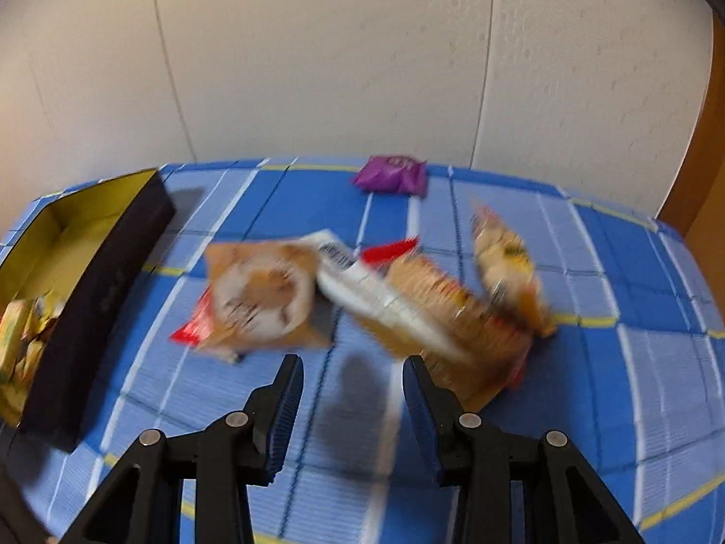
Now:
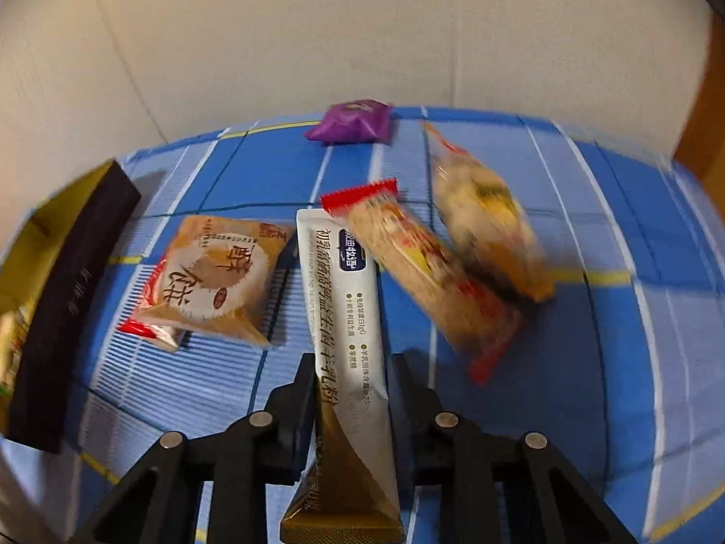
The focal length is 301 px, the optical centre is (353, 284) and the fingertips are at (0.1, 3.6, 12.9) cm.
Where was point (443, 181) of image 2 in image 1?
[480, 241]
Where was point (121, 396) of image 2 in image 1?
[162, 403]
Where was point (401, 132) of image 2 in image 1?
[432, 187]
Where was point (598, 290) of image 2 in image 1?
[590, 330]
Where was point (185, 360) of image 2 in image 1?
[241, 374]
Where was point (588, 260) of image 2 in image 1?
[582, 307]
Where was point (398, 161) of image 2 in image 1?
[430, 213]
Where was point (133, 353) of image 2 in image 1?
[178, 362]
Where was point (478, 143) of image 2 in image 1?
[497, 204]
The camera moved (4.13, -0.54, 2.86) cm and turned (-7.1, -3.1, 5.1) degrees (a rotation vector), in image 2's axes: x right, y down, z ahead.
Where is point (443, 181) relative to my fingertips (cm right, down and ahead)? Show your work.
In image 1: (480, 241)
Lens distortion: too large to triangulate
Depth by eye ≈ 13.8 cm
Right of the camera ≈ 4.5 cm
Down from the camera ≈ -5.1 cm
From the fingertips = (right, down, depth) − fingertips = (4.5, -5.1, 13.8) − (0.1, 3.6, 12.9) = (4.4, -8.7, 0.9) cm
Between the fingers? no
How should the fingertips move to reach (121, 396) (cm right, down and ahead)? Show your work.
In image 1: (162, 403)
Lens distortion: too large to triangulate
Depth by eye ≈ 14.0 cm
Right of the camera ≈ -14.8 cm
Down from the camera ≈ 7.2 cm
From the fingertips = (right, down, depth) − fingertips = (-14.8, 7.2, 14.0) − (0.1, 3.6, 12.9) = (-14.9, 3.6, 1.1) cm
Between the fingers? no
